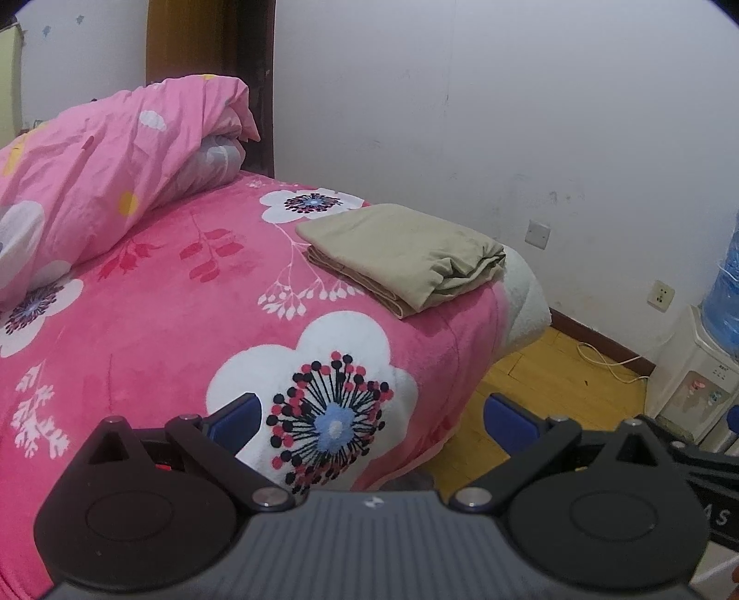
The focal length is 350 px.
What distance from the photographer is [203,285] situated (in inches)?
17.88

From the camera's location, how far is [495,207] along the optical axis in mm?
1174

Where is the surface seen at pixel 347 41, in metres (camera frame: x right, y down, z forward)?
(-0.115, -1.286, 1.233)

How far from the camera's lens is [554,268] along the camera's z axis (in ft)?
3.649

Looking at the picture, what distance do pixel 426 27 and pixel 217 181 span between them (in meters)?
1.008

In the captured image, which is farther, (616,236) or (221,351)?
(616,236)

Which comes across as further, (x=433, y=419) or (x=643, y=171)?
(x=643, y=171)

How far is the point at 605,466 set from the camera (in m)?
0.059

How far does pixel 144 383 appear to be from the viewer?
11.66 inches

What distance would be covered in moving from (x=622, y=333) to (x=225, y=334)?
1.239 meters

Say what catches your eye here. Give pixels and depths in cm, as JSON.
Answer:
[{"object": "khaki-beige cloth garment", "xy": [396, 251], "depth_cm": 44.0}, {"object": "crumpled pink flowered quilt", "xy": [110, 171], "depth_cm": 51.4}]

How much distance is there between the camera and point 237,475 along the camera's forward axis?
65 mm

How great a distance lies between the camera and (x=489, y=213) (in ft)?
3.948

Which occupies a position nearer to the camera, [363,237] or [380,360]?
[380,360]

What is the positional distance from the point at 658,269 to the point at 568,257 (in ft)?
1.114

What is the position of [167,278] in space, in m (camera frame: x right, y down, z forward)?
(-0.321, -0.059, 0.472)

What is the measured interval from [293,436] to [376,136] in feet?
4.683

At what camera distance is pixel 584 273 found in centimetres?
103.5
